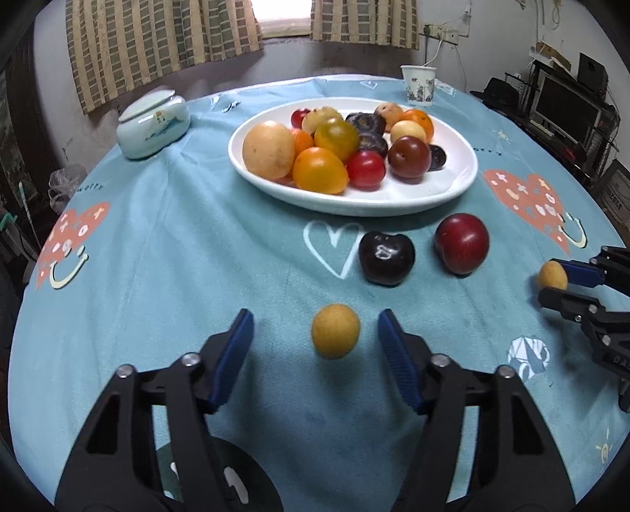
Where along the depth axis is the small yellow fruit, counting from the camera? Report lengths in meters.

0.111 m.

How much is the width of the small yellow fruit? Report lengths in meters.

0.025 m.

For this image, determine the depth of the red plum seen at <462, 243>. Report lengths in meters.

0.129 m.

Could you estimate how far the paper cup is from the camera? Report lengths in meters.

0.346 m.

